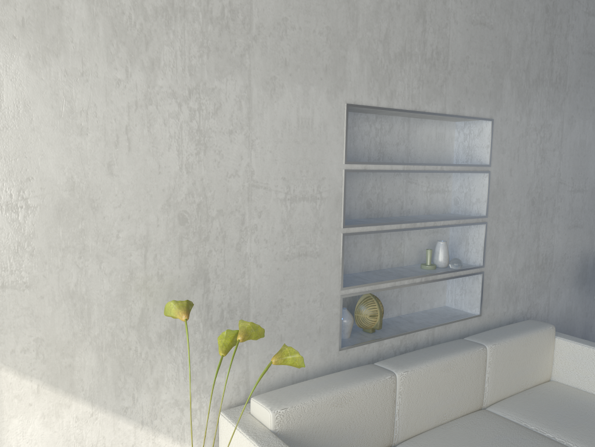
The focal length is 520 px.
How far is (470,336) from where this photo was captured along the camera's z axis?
7.97ft

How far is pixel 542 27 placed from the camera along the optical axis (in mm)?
2665

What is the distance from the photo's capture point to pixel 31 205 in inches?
55.1

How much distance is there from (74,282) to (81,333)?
6.1 inches

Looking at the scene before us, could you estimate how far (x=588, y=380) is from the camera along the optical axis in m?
2.50

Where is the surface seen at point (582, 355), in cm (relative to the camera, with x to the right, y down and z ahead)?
(139, 65, 252)

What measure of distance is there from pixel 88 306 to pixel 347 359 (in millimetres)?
1077

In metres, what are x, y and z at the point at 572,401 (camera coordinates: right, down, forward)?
(1.26, 0.82, 2.36)

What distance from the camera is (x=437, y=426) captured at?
213 centimetres

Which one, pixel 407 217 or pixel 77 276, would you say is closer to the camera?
pixel 77 276

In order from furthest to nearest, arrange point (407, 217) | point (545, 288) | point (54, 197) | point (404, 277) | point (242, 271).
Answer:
point (545, 288) → point (407, 217) → point (404, 277) → point (242, 271) → point (54, 197)

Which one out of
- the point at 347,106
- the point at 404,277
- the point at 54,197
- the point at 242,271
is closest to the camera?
the point at 54,197

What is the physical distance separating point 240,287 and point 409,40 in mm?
1233

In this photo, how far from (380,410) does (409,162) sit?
1.19m

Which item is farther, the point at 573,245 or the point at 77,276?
the point at 573,245

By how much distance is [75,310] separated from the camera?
1.49m

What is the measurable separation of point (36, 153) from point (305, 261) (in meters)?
0.98

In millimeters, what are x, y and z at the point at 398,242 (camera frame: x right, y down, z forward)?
(496, 96, 2534)

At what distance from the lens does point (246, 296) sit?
182 centimetres

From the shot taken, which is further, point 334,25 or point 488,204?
point 488,204

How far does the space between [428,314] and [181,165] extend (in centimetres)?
157

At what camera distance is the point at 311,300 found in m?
1.99

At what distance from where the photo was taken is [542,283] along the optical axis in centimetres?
294
